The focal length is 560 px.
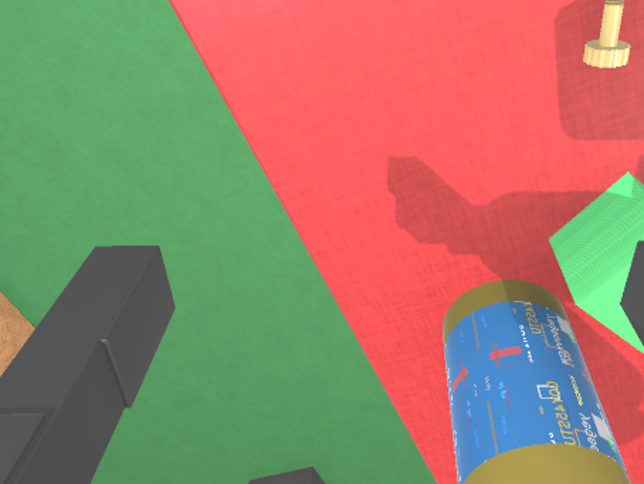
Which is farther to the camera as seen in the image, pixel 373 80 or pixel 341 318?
pixel 341 318

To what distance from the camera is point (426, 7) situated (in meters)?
0.188

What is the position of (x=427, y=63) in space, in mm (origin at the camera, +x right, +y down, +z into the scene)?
(39, -65, 199)

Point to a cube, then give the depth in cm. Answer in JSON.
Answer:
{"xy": [610, 249], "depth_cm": 20.1}

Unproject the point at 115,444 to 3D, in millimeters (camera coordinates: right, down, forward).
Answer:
(-553, 545, 1603)

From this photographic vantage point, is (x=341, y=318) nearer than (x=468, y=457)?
No

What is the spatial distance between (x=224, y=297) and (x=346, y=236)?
104.2 centimetres

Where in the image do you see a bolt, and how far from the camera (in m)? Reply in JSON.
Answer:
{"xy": [612, 12], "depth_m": 0.173}

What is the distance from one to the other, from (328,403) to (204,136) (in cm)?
74.6

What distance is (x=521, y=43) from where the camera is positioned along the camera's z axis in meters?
0.191

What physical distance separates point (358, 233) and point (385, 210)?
17mm

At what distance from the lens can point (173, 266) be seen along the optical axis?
48.10 inches

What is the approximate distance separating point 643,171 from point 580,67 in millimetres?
53

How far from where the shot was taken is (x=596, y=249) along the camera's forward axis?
0.681 ft

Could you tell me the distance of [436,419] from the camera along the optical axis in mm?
311

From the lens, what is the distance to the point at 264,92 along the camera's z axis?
213mm

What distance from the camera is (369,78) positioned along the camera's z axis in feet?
0.674

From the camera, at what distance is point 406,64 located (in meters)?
0.201

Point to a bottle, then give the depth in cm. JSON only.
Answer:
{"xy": [531, 429], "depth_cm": 18.8}
